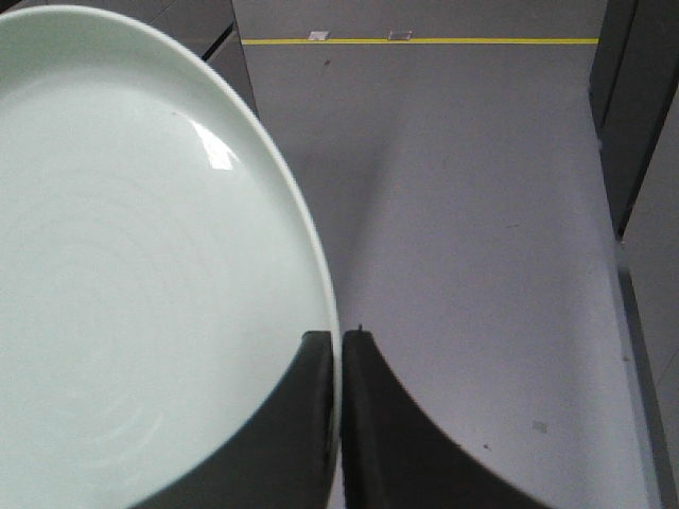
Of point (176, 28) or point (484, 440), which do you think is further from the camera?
point (176, 28)

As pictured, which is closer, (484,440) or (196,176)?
(196,176)

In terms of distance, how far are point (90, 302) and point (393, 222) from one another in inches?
60.99

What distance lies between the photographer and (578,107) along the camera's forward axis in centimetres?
202.9

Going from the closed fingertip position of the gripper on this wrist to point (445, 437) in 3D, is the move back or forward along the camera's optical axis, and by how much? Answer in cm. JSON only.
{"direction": "back", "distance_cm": 4.6}

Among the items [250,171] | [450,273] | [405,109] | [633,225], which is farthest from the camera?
[405,109]

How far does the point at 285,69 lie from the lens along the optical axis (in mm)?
2565

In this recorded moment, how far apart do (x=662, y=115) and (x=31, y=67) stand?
137.3cm

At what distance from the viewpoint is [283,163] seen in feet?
0.46

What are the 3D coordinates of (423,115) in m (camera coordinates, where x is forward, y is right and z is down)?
(2.121, 0.353, -0.494)

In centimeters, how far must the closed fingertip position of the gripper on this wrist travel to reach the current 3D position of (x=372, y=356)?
2.2

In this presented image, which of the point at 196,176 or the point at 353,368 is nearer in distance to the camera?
the point at 353,368

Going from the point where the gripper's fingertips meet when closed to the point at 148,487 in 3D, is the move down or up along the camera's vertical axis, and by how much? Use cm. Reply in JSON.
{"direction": "down", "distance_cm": 3.9}

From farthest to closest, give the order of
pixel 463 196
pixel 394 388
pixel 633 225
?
pixel 463 196, pixel 633 225, pixel 394 388

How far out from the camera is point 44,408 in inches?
6.08

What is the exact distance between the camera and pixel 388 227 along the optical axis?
5.462 feet

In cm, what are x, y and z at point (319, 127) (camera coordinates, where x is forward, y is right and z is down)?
(214.5, -6.9, -44.8)

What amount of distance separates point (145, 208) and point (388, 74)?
7.821 ft

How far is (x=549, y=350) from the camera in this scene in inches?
50.56

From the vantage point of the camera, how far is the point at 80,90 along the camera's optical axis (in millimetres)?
157

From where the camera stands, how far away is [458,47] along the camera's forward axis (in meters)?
2.51

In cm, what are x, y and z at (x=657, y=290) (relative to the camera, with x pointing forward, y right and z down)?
(111.5, 67.9, 11.3)

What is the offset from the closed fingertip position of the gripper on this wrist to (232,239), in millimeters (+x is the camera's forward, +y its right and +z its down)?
(32, -30, -29)

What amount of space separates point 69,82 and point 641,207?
137.7 cm

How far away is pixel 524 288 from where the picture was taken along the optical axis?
1.43 meters

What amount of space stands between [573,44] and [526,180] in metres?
1.05

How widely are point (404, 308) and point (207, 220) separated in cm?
130.7
